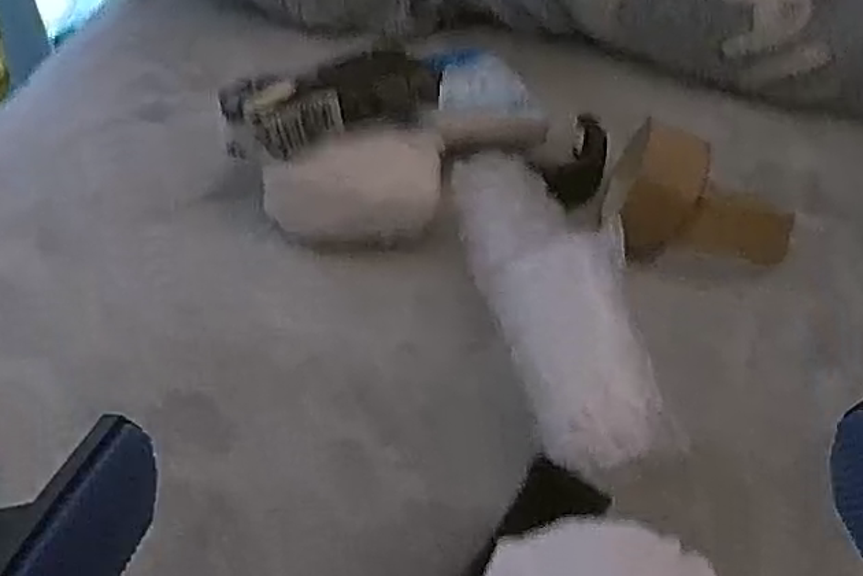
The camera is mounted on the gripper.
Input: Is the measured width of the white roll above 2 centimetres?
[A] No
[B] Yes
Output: B
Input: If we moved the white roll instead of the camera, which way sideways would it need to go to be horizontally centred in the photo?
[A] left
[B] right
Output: A
